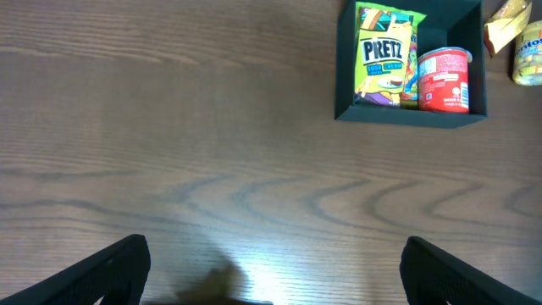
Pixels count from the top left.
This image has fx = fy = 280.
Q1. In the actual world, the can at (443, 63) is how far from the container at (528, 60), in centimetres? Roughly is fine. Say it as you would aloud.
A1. Nineteen centimetres.

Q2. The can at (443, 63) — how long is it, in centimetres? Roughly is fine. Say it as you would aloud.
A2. Ten centimetres.

